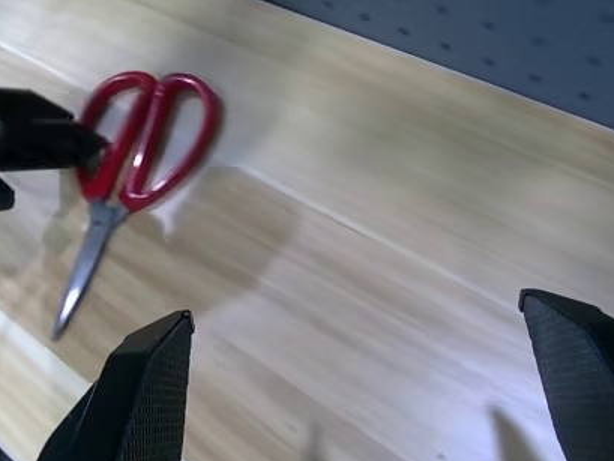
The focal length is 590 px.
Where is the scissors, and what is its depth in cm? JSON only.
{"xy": [168, 90], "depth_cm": 33.8}
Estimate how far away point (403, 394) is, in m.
0.256
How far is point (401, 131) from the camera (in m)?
0.302
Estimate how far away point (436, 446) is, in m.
0.246
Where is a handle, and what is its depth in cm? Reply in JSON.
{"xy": [138, 195], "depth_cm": 32.2}
